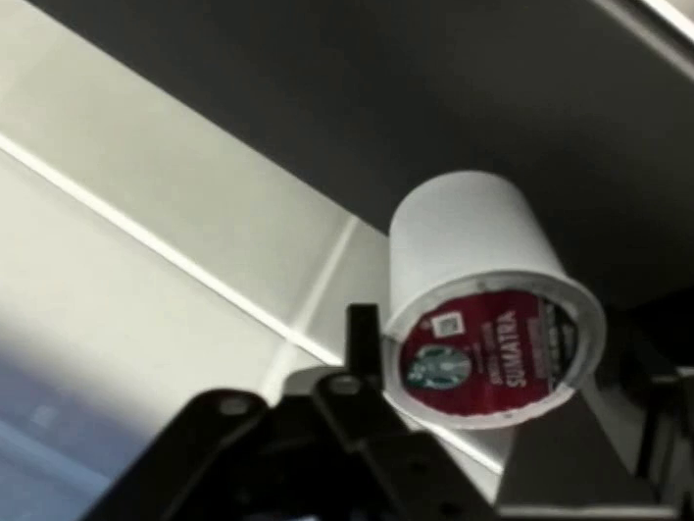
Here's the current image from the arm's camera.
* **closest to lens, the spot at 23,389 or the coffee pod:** coffee pod
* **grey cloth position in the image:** Grey cloth not found
